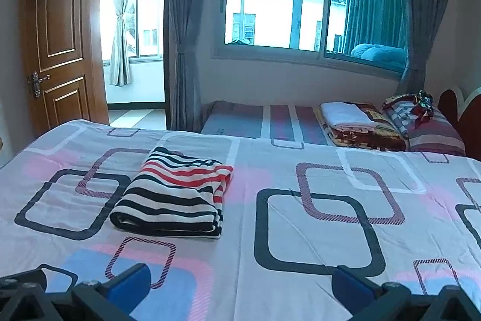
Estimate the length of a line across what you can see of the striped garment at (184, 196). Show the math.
True span ≈ 19.6 cm
Edge pixels: (128, 186), (222, 203)
Span in the image = √((222 - 128)² + (203 - 186)²) = 96 px
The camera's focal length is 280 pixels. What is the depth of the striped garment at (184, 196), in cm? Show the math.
Distance from the camera = focal length × true span / span in the image = 280 × 19.6 / 96 = 57.2 cm
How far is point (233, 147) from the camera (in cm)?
83.0
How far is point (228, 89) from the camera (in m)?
2.123
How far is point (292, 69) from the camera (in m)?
2.017
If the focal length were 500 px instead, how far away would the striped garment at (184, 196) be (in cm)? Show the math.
Distance from the camera = focal length × true span / span in the image = 500 × 19.6 / 96 = 102.1 cm
